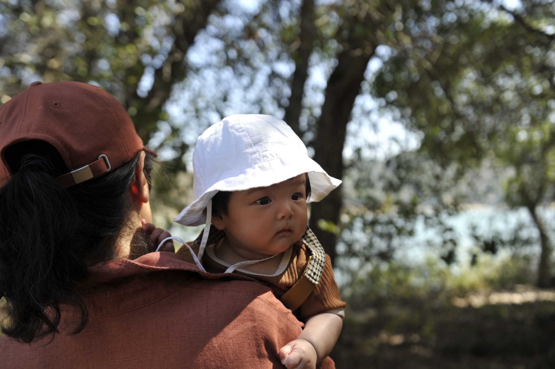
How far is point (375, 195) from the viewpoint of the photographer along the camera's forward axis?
522cm

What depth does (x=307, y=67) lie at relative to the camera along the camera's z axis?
314 cm

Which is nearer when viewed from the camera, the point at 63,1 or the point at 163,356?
the point at 163,356

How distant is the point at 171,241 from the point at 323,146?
2.82 meters

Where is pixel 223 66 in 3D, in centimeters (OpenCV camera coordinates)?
(-56, -124, 464)

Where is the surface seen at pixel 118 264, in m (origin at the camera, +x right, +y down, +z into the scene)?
(-0.40, 0.20, 1.10)

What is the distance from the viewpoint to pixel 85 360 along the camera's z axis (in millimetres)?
1066

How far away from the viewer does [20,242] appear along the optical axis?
103cm

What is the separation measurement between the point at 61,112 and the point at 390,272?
16.7 ft

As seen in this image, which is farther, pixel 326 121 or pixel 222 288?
pixel 326 121

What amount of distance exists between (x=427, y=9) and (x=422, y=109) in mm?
1118

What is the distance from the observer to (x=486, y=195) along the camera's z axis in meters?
6.30

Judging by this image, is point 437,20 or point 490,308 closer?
point 437,20

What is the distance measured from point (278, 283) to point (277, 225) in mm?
180

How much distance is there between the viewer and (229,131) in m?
1.35

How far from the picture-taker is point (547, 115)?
199 inches

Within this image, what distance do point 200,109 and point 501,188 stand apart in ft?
19.6

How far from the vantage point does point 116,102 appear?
4.52ft

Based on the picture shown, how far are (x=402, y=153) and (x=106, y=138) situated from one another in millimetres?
4333

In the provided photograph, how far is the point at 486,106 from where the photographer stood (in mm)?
5027

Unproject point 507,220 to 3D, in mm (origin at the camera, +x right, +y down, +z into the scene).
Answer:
(3820, 598, 7352)

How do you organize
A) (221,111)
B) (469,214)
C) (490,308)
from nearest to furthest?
(221,111) → (469,214) → (490,308)

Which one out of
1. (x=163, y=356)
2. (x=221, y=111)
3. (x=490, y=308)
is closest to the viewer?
(x=163, y=356)
